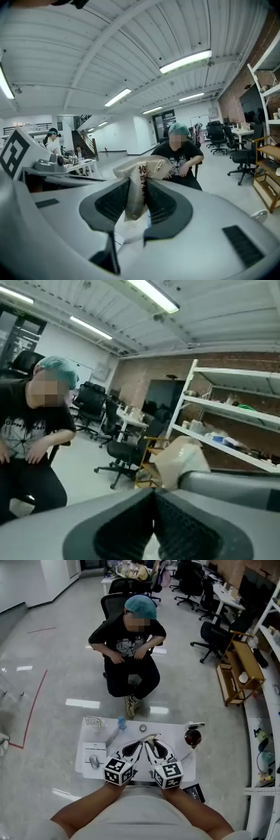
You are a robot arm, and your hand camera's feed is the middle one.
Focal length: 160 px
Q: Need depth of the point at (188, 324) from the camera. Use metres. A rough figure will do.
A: It's roughly 2.63 m from the lens.
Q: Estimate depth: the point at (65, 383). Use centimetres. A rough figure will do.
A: Close to 75 cm.
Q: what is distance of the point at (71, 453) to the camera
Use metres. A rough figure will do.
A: Close to 2.43 m.
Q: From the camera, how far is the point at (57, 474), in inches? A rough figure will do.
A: Its depth is about 69 in.
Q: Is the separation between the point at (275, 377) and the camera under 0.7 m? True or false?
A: False
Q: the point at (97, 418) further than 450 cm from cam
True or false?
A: False
